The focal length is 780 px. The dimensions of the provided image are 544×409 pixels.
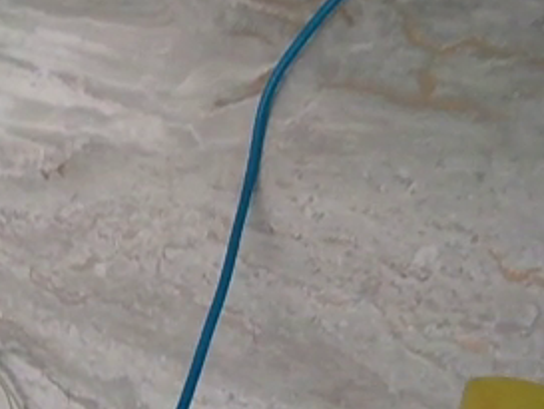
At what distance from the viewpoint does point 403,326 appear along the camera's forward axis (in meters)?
0.21

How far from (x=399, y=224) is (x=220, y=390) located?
0.07 metres

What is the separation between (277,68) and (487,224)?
0.07 metres

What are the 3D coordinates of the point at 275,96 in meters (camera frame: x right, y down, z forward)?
(0.001, -0.032, 0.229)

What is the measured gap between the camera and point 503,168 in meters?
0.20

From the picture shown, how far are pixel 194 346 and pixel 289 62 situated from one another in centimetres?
9.0

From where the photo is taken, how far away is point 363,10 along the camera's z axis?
21.8 centimetres

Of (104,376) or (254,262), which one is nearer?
(254,262)

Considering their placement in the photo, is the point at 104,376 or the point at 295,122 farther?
the point at 104,376

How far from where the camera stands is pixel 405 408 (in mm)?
211

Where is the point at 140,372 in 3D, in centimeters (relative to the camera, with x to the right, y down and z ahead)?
(-4.2, 5.3, 24.8)

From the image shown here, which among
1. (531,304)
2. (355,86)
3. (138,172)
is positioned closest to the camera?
(531,304)

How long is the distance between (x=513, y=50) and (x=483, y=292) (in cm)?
6.0

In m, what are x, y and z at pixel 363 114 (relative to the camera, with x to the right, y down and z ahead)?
(0.025, -0.025, 0.217)

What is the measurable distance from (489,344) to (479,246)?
0.02 m

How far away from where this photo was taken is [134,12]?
25.3 centimetres

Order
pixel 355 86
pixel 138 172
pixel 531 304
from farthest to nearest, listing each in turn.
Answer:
pixel 138 172 → pixel 355 86 → pixel 531 304

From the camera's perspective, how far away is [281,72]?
0.22 meters

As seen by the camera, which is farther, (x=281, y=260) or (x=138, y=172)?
(x=138, y=172)

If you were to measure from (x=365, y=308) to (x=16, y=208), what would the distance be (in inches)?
5.24

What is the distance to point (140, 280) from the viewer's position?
24.9 centimetres

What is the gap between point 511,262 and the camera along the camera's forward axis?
0.20 metres

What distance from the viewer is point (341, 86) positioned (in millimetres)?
220
